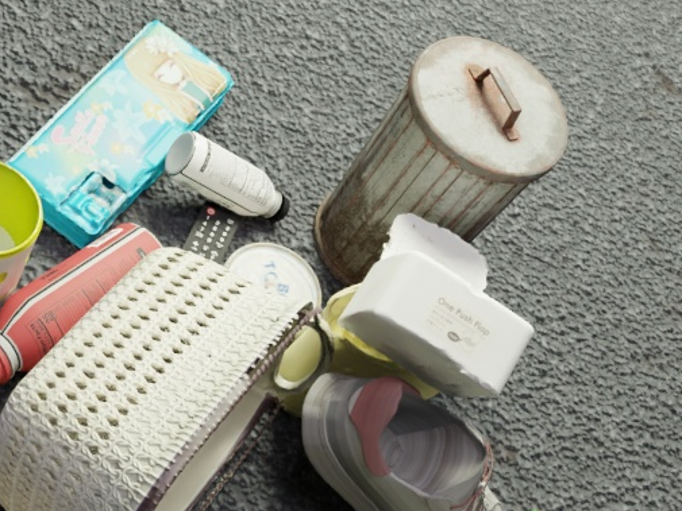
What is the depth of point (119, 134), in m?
1.01
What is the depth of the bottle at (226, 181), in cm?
102.7
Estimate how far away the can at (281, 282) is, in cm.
99.9
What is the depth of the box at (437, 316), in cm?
87.9
